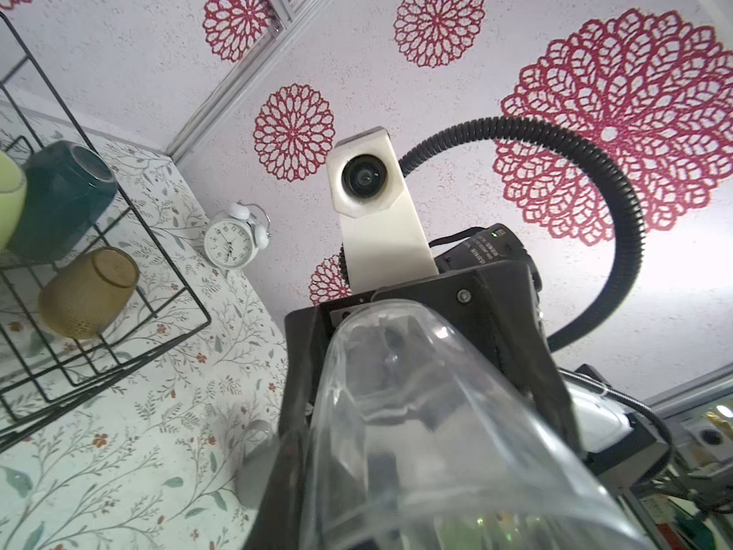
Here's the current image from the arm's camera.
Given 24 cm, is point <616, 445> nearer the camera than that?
no
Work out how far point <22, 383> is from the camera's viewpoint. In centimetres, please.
22.5 cm
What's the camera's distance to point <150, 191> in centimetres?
55.5 cm
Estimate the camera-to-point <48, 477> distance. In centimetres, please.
22.6 cm
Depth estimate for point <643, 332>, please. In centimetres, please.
69.1 cm
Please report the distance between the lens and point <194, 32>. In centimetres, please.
54.0 cm
